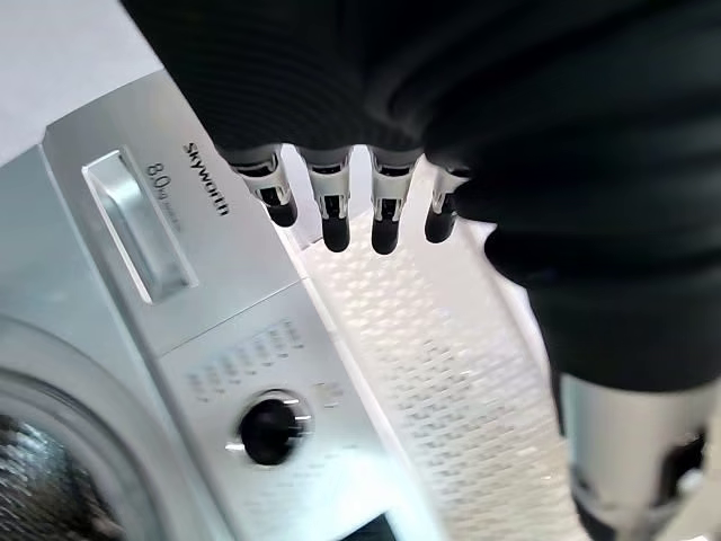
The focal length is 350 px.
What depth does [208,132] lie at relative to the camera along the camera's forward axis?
0.078 meters

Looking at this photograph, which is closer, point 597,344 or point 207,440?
point 597,344

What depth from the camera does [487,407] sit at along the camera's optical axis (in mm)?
275

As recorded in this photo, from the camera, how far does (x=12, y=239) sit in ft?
0.766

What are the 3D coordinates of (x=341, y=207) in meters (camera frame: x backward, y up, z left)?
(-0.177, 0.042, 0.013)

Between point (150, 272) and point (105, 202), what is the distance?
58 mm

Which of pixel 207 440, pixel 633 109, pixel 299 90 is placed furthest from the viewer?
pixel 207 440

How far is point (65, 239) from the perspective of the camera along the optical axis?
0.237 meters

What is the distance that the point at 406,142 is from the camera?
7.4 centimetres

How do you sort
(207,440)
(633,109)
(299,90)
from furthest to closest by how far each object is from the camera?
1. (207,440)
2. (299,90)
3. (633,109)

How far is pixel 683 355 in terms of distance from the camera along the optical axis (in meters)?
0.071

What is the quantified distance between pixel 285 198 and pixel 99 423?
204 mm

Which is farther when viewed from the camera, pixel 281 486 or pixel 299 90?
pixel 281 486

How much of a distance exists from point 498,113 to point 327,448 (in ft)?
0.782

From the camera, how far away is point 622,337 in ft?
0.197

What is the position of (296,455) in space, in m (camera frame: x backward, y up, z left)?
(-0.237, -0.112, 0.048)

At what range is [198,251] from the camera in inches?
9.57

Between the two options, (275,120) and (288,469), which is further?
(288,469)

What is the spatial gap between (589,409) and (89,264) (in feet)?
0.953

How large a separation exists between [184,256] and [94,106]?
0.411 feet

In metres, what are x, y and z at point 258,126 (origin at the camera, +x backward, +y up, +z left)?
(-0.072, 0.034, 0.022)

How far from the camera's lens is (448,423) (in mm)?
272

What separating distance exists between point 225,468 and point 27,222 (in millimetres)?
212
